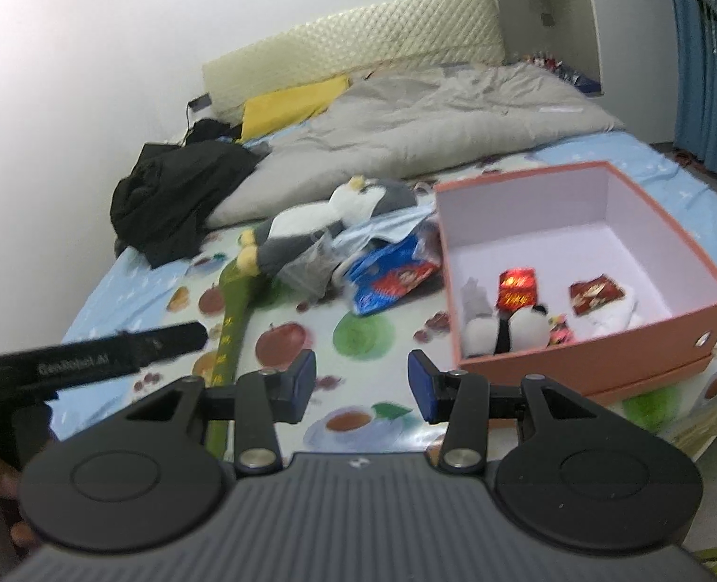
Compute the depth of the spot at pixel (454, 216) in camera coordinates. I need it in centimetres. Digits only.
53.2
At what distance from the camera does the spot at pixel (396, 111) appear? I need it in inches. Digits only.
41.1
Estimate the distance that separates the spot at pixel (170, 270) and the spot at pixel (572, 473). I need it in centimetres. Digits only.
91.9
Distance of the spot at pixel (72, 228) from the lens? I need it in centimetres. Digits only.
119.1
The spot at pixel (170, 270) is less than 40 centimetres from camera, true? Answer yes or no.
No
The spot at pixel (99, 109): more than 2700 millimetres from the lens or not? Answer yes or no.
No
